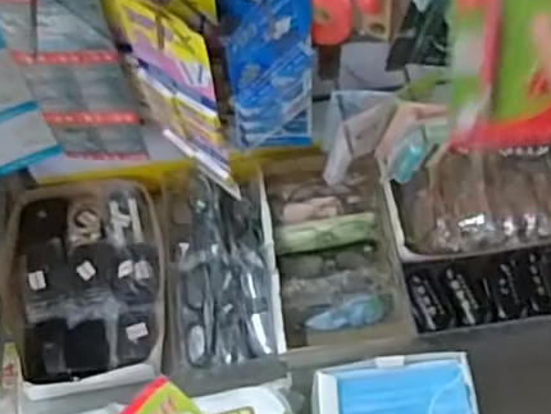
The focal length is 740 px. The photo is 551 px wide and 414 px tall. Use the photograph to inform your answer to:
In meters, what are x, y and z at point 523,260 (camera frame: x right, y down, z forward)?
(0.320, 0.069, 0.929)

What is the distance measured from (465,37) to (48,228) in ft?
2.465

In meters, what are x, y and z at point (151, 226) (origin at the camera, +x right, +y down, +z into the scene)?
(-0.166, 0.026, 1.018)

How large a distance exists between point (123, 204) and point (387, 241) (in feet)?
1.199

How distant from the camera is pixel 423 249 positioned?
977 millimetres

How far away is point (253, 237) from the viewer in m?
0.999

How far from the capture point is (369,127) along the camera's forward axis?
845 mm

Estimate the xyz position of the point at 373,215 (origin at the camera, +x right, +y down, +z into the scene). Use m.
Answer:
(0.135, 0.012, 1.001)

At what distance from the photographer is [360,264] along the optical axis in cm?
97.9

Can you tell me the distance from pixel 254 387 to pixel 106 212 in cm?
32.4

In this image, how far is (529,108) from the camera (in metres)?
0.431

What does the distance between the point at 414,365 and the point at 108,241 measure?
0.440m

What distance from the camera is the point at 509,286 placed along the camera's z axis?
926 millimetres

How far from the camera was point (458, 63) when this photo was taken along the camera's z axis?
41.7 cm

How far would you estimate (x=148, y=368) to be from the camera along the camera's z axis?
3.059 feet

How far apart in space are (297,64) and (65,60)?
0.227 meters

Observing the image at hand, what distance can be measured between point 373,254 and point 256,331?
18.8 centimetres

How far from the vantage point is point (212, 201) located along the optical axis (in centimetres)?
100.2
